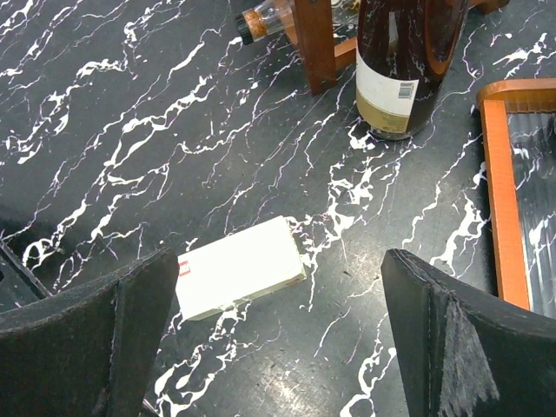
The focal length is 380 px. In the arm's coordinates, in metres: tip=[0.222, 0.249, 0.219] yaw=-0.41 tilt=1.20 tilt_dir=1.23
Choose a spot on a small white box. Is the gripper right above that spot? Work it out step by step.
Small white box: at (247, 265)
Where the gripper would land: (326, 301)
Offset right in the picture ≈ -0.064 m
Offset up in the picture ≈ 0.029 m
Picture right, in the arm's axes = (cos(yaw), sin(yaw)) = (cos(-0.41), sin(-0.41)) = (0.917, -0.399)
Picture up, in the arm's axes = (-sin(yaw), cos(yaw)) = (0.399, 0.917)
Move = offset right · picture right + offset up · picture up = -0.064 · (0.917, -0.399) + 0.029 · (0.399, 0.917) = (-0.047, 0.052) m
Target = tip + move = (0.222, 0.249) + (-0.047, 0.052) = (0.175, 0.301) m
Length of the move = √((-0.047)² + 0.052²) = 0.070 m
Lined up (within 0.02 m)? 0.070 ≥ 0.02, so no
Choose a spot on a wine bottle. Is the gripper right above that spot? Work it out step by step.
Wine bottle: at (408, 28)
Where the gripper would land: (326, 301)
Offset right in the picture ≈ 0.071 m
Offset up in the picture ≈ 0.157 m
Picture right, in the arm's axes = (cos(yaw), sin(yaw)) = (cos(-0.41), sin(-0.41)) = (0.917, -0.399)
Picture up, in the arm's axes = (-sin(yaw), cos(yaw)) = (0.399, 0.917)
Move = offset right · picture right + offset up · picture up = 0.071 · (0.917, -0.399) + 0.157 · (0.399, 0.917) = (0.128, 0.116) m
Target = tip + move = (0.222, 0.249) + (0.128, 0.116) = (0.350, 0.365) m
Length of the move = √(0.128² + 0.116²) = 0.173 m
Lined up (within 0.02 m)? 0.173 ≥ 0.02, so no
